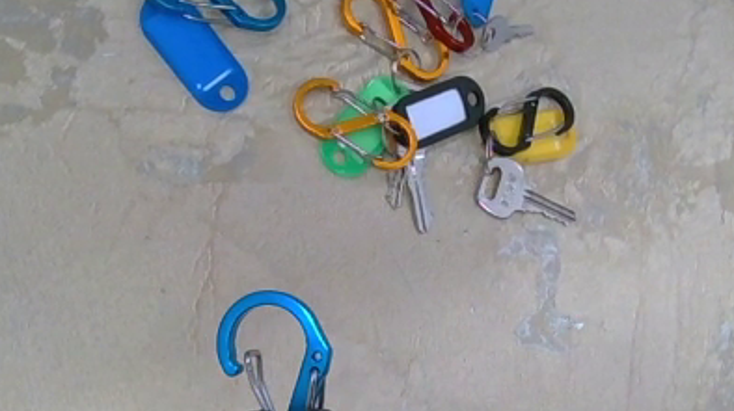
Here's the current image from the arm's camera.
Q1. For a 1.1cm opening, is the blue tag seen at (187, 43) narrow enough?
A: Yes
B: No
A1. B

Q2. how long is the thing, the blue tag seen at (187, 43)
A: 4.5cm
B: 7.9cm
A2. A

